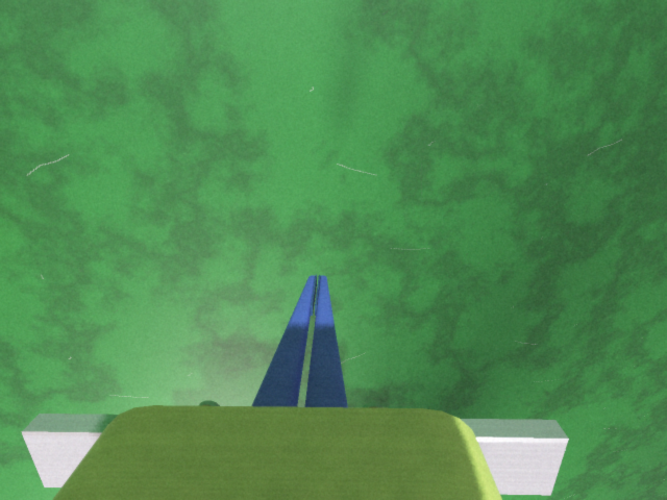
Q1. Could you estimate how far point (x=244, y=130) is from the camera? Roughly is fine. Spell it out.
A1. Sixteen centimetres.

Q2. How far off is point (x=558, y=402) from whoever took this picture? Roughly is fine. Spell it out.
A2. Thirty-two centimetres.

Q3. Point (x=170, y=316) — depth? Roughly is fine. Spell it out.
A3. Twenty centimetres.

